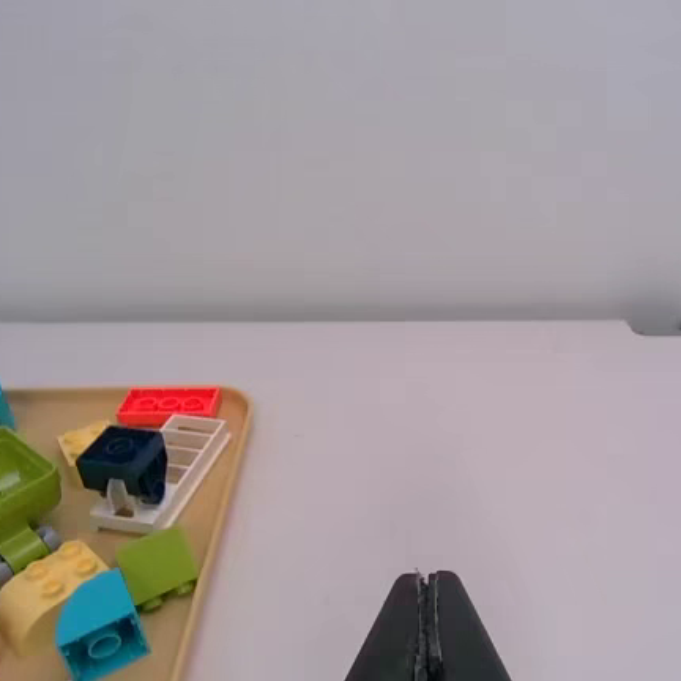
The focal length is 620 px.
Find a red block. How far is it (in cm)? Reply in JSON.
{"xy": [150, 405], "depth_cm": 43.3}
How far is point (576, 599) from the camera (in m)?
0.313
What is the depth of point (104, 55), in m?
0.468
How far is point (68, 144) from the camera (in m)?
0.500
